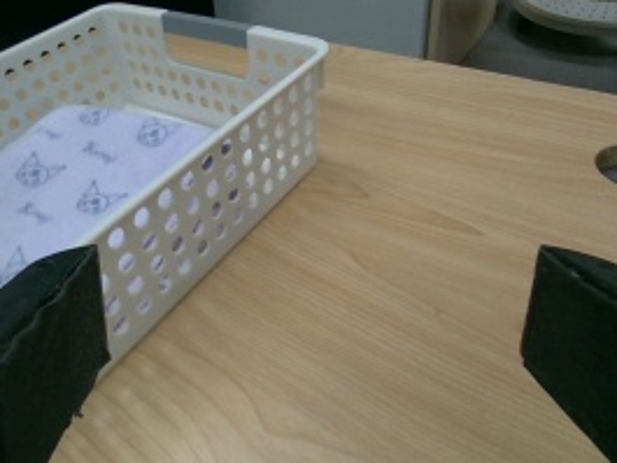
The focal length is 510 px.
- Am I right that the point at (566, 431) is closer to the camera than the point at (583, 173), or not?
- Yep
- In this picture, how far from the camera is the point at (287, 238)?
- 11.7 inches
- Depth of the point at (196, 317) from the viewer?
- 10.2 inches
